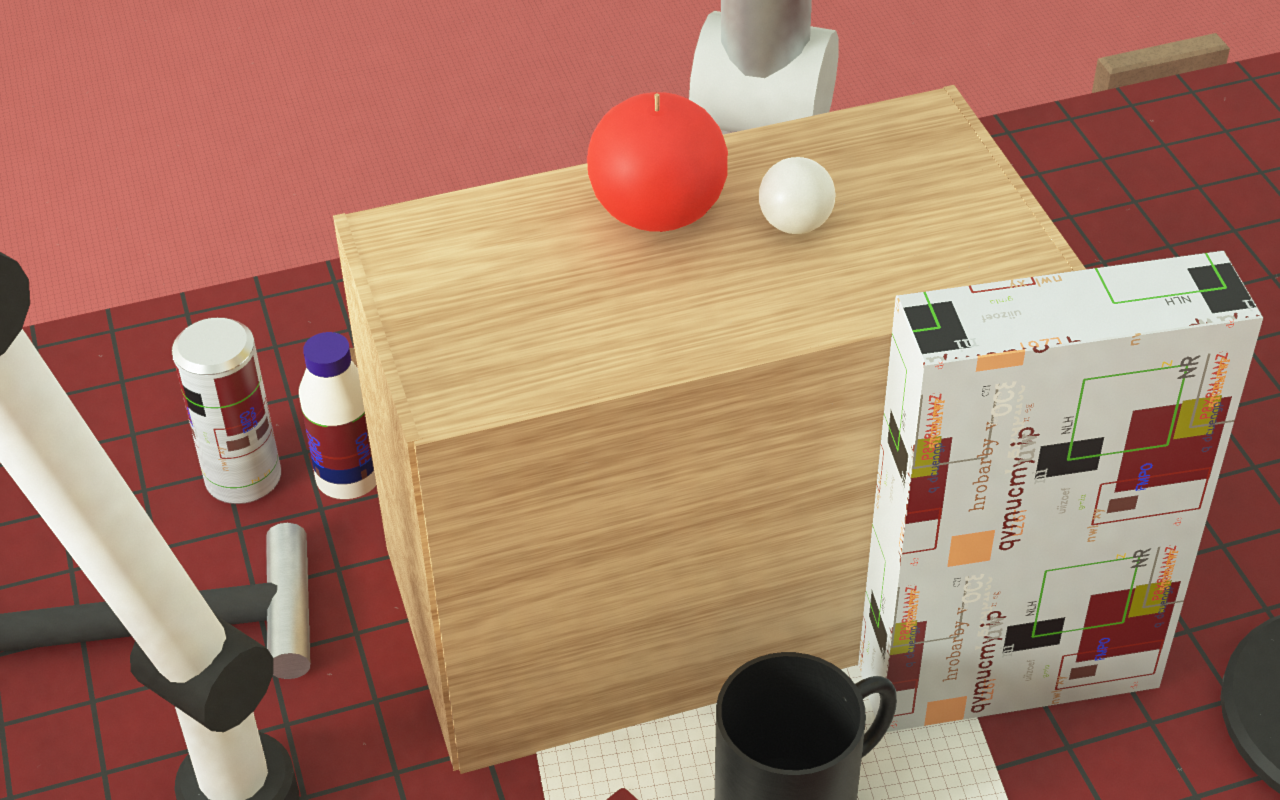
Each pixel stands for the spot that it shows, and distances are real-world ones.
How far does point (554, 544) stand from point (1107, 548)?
1.048 ft

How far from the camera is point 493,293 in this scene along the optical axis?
1105 mm

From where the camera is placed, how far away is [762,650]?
4.075 feet

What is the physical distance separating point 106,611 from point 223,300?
325 millimetres

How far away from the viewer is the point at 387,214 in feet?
3.784

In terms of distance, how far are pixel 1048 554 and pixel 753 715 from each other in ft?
0.650

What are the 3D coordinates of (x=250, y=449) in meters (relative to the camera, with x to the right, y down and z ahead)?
(-0.263, 0.033, 1.355)

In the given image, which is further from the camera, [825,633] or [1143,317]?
[825,633]

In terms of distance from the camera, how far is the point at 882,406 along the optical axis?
43.97 inches

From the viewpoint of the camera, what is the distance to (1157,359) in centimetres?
104.9

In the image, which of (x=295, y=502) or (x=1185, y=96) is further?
(x=1185, y=96)

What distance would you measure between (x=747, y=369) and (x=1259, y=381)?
560mm

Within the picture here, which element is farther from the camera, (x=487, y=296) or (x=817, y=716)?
(x=817, y=716)

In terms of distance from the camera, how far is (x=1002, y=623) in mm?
1189

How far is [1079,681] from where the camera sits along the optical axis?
124.7 cm

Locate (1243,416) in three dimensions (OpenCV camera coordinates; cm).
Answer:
(43.1, 1.2, 143.6)

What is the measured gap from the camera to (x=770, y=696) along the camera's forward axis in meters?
1.185
